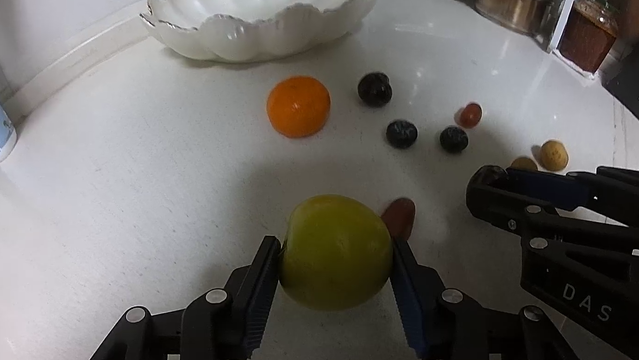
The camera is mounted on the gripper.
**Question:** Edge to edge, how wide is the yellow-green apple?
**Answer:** About 0.040 metres, judging by the image.

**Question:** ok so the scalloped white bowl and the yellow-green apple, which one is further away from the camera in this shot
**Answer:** The farther one is the scalloped white bowl.

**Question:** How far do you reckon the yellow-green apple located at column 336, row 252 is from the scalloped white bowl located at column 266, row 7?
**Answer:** I get 0.385 metres.

